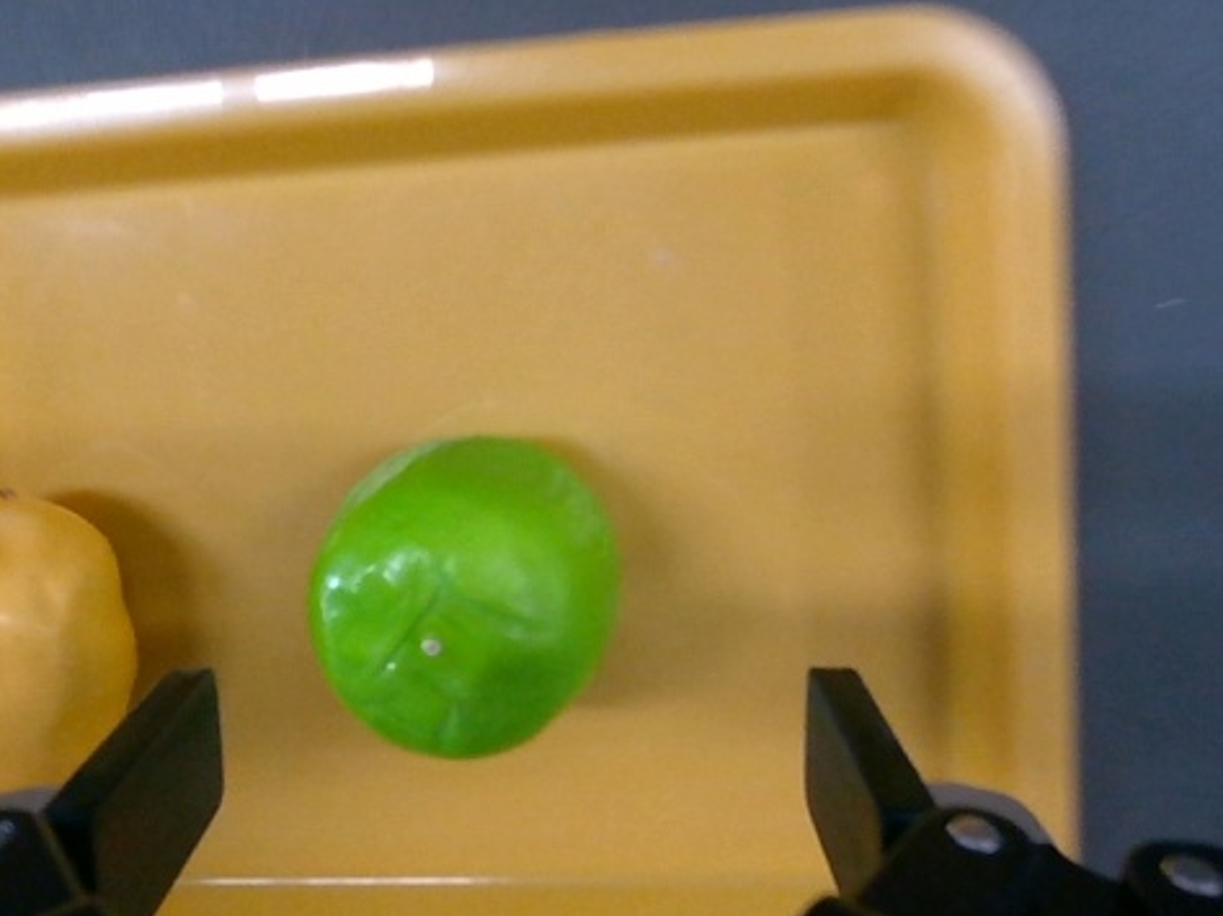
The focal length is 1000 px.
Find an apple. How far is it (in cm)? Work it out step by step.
Location: (463, 594)
Edges: (350, 708), (578, 480)
Size in the image = sqrt((578 - 350)**2 + (708 - 480)**2) = 322 px
Real size ~ 7.7 cm
Depth = focal length * real size / size in the image = 1000 * 7.7 / 322 = 23.9 cm
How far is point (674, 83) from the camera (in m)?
0.237
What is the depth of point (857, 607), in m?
0.280
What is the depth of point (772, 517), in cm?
27.9
